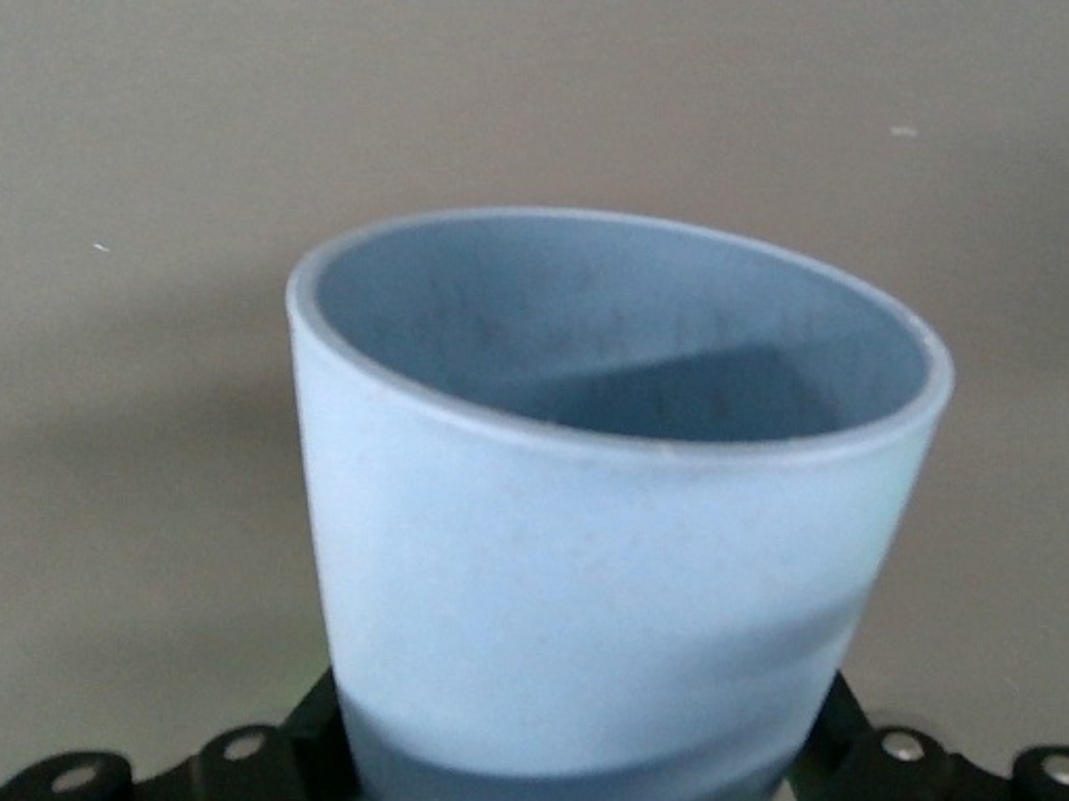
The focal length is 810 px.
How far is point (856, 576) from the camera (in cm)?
9.2
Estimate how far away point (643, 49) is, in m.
0.35
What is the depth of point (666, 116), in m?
0.36
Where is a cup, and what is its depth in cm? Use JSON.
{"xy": [616, 446], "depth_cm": 7.2}
